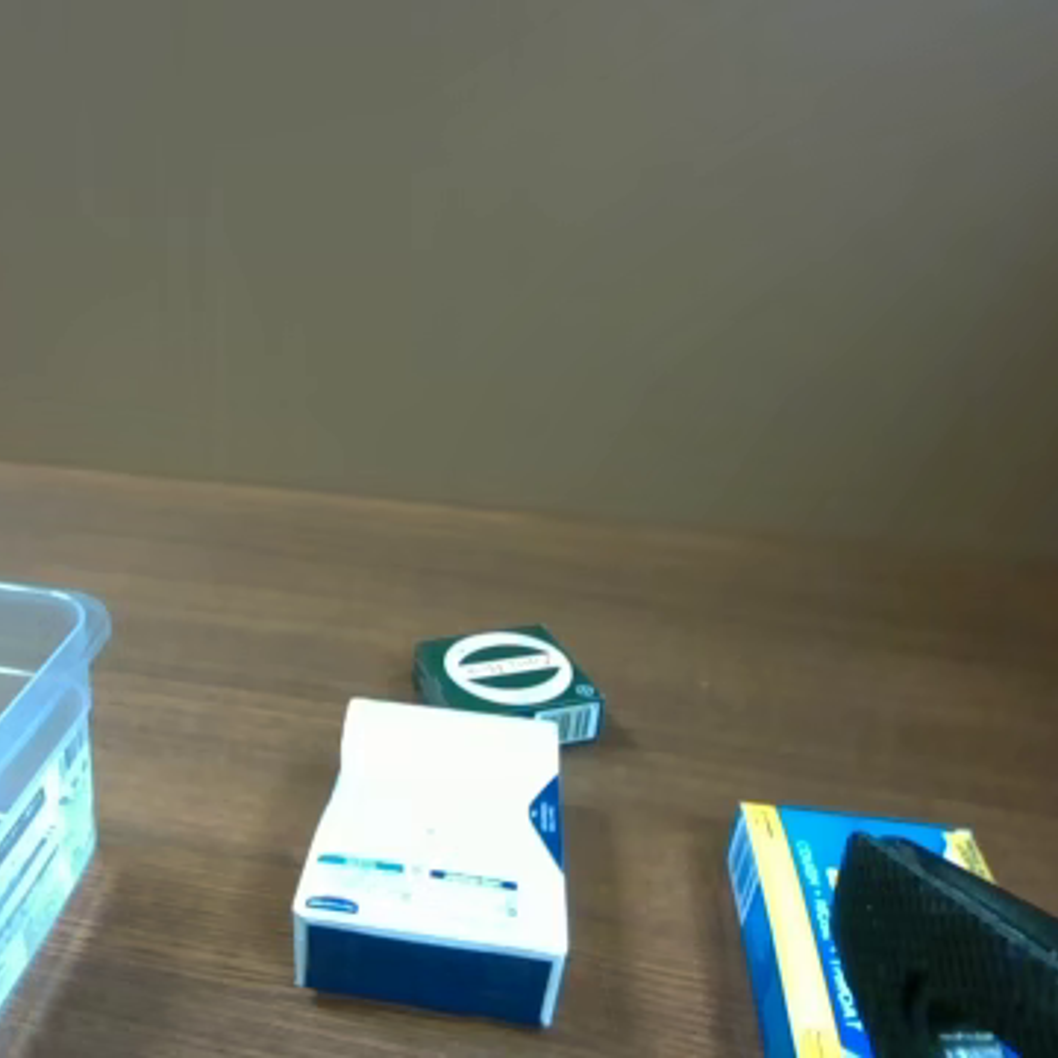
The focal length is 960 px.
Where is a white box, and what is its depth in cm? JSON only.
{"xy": [433, 891], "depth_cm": 29.3}
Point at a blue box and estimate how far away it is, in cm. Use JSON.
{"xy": [786, 839], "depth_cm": 32.8}
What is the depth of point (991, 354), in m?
0.541
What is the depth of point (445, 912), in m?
0.286
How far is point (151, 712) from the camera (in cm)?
42.4
